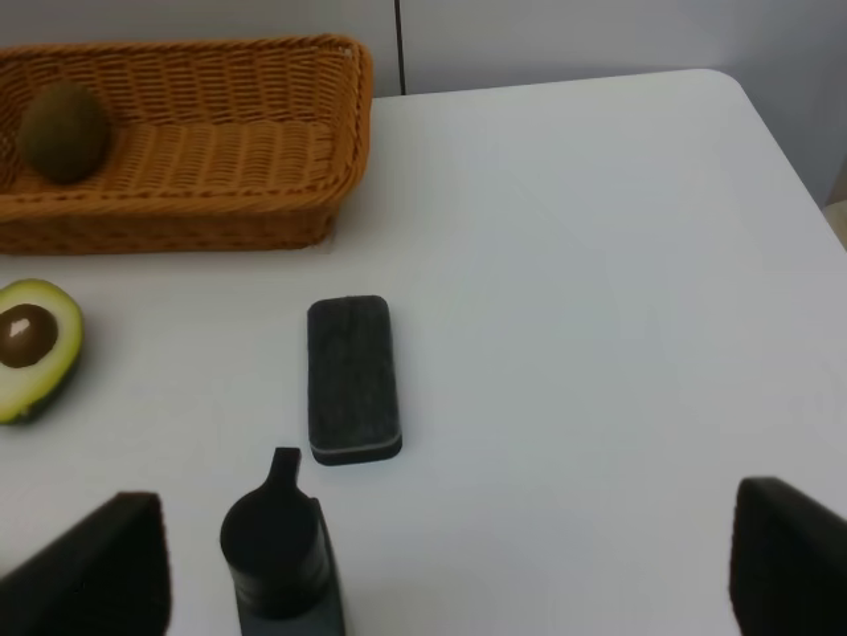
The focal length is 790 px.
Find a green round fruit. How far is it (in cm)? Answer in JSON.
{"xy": [62, 135], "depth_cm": 57.1}
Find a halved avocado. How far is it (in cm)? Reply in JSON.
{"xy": [40, 317], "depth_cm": 44.6}
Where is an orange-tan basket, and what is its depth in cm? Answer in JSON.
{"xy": [240, 151], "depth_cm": 61.4}
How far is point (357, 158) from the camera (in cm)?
50.3
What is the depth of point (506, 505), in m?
0.41
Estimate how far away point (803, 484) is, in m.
0.41
